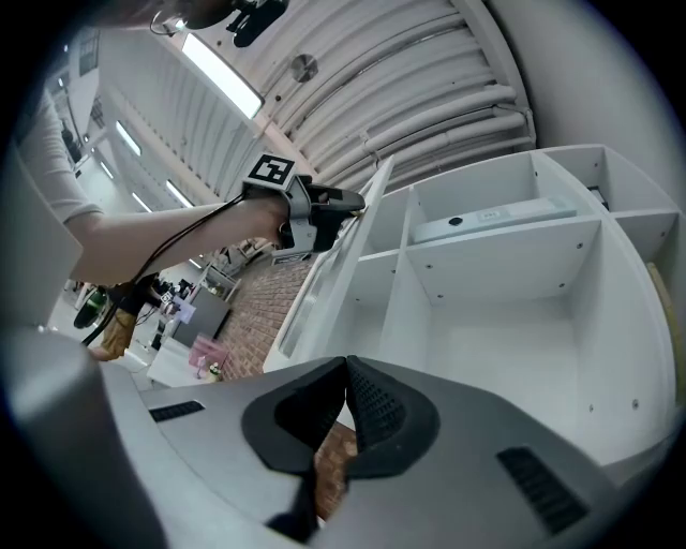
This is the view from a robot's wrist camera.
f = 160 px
Input: which of point (404,139) and point (261,216) does the camera see from farther away
Output: point (404,139)
Input: Compute the depth of point (259,135) in camera coordinates.
Output: 1.223 m
Input: Which one is closer to the lens, point (207,173) or point (415,150), in this image?
Output: point (415,150)
Input: What is the distance between the camera and point (478,284)?
Output: 0.323 m
Input: is point (254,281) closer than 2 m to the camera
Output: no
